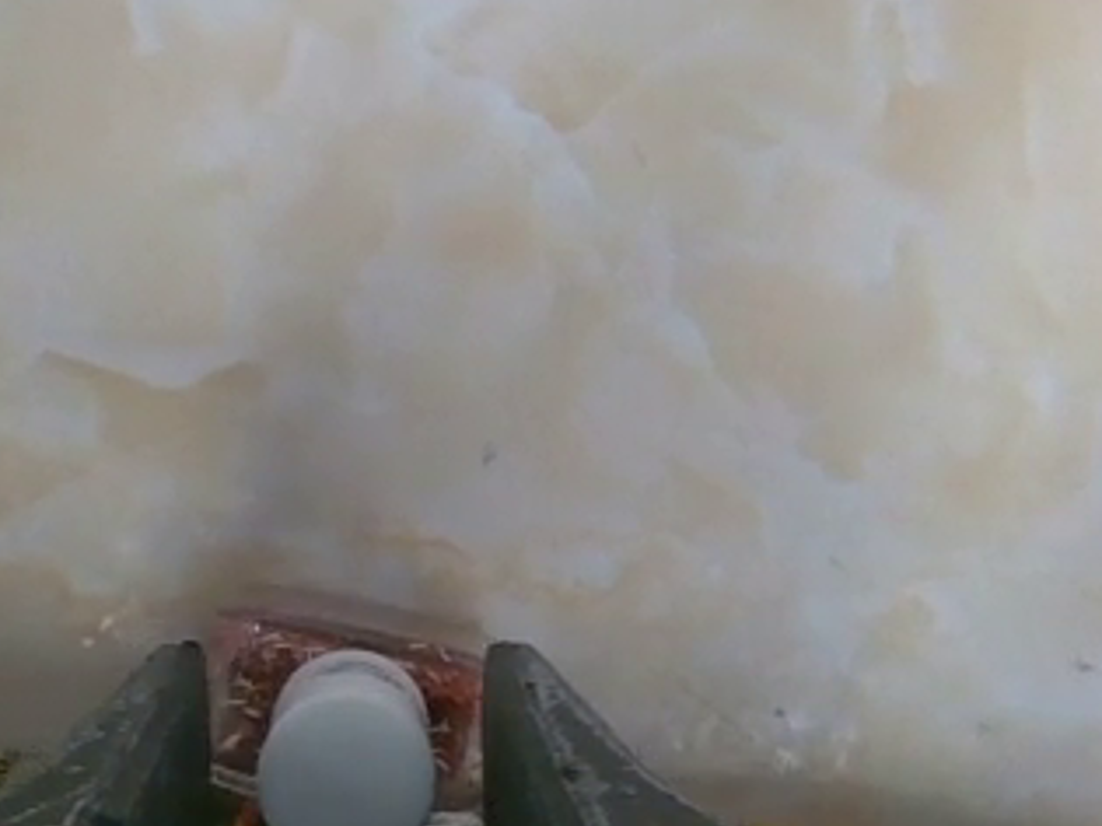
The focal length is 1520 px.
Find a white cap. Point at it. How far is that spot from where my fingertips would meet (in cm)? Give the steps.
Where the fingertips would meet: at (345, 671), depth: about 14.9 cm
White cap: at (348, 757), depth: about 12.8 cm
Forward = object depth - fingertip depth = 12.8 - 14.9 = -2.1 cm
Right of the fingertips: about 0.1 cm
Down from the fingertips: about 0.5 cm
Total distance = sqrt(forward^2 + right^2 + down^2) = sqrt((-2.1)^2 + 0.1^2 + 0.5^2) = 2.2 cm
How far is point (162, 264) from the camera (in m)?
0.195
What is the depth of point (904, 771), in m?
0.196
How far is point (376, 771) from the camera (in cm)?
12.8
